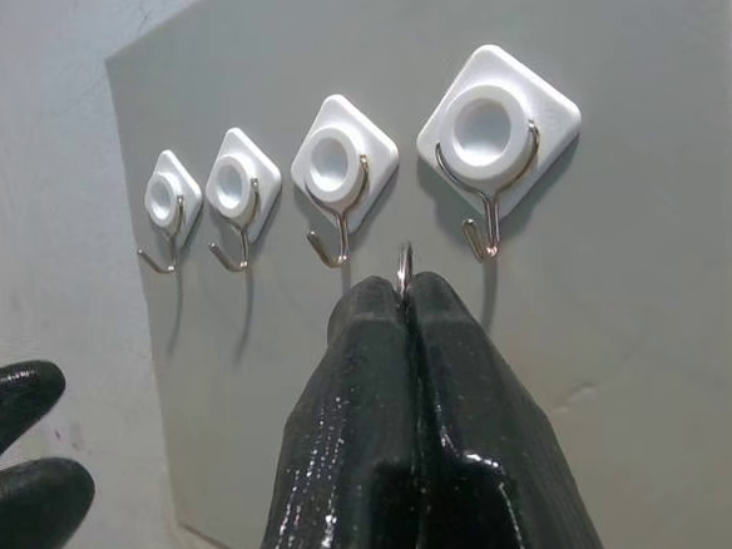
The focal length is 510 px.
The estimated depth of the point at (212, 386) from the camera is ten inches.
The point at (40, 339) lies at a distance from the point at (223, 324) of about eleven inches.
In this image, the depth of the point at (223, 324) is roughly ten inches.
